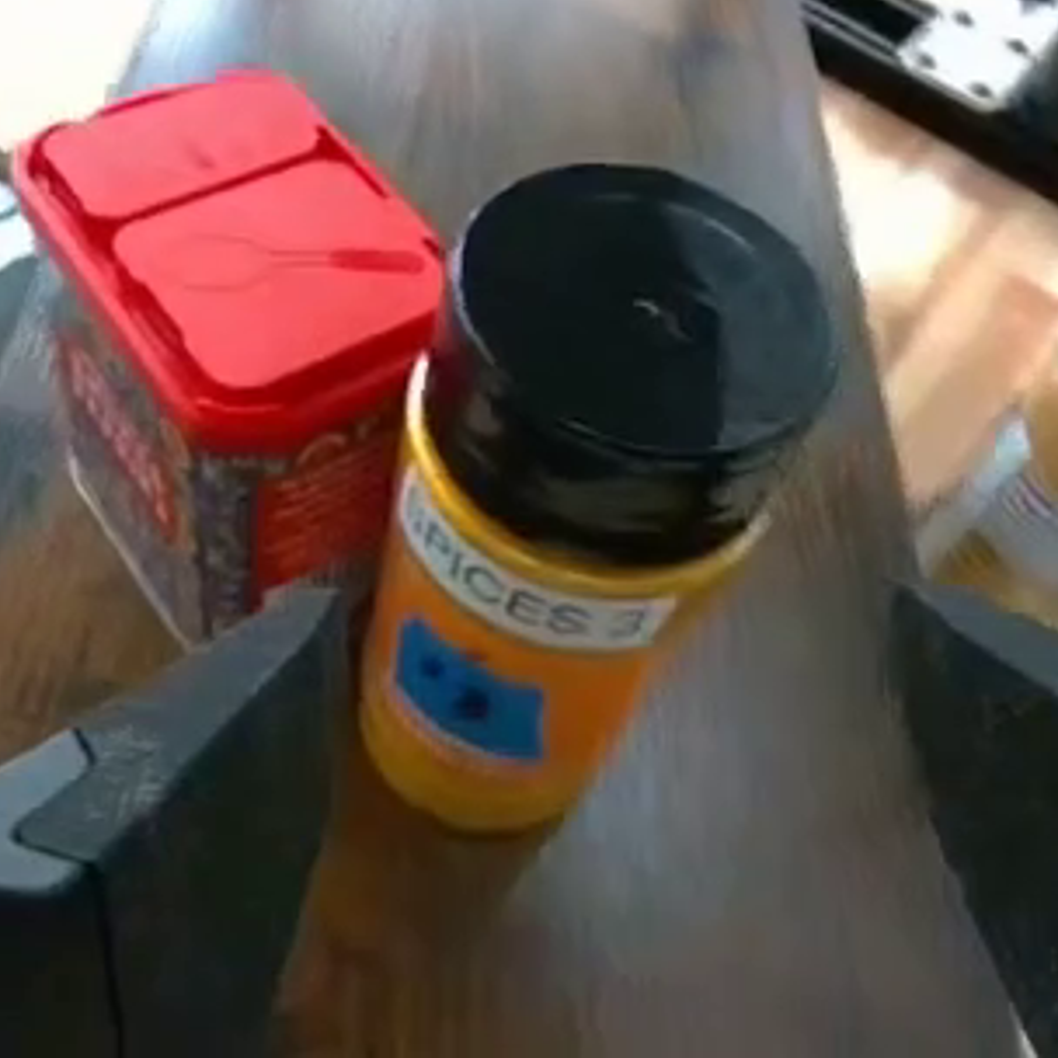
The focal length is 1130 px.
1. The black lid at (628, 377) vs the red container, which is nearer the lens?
black lid
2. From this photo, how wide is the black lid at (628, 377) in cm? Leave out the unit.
3.8
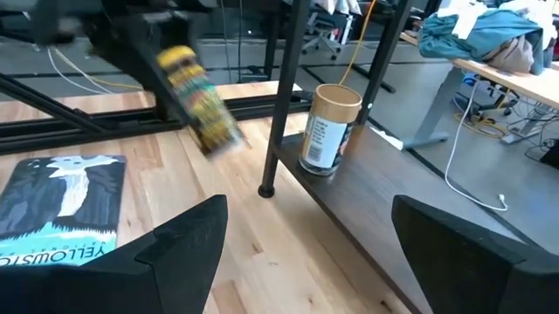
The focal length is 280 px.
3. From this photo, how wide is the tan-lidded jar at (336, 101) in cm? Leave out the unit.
5.5
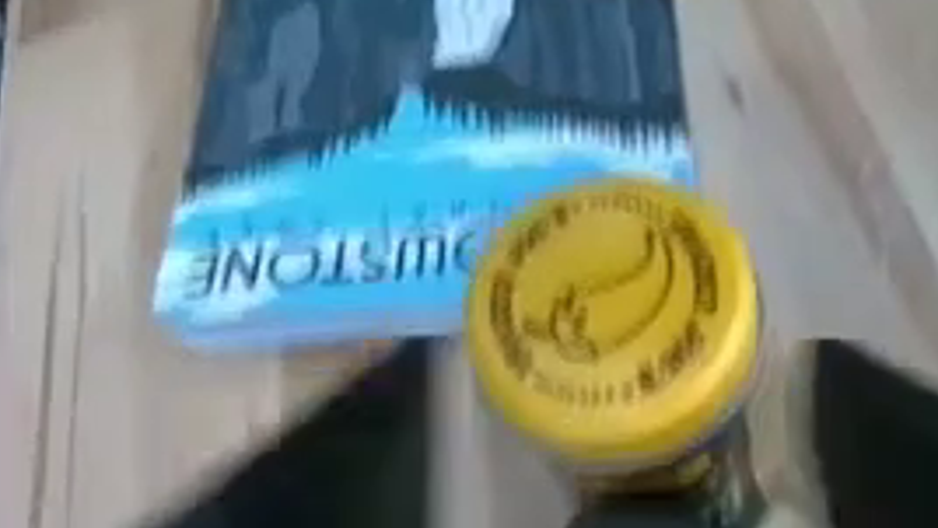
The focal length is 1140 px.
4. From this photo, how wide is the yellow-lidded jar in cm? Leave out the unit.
4.7
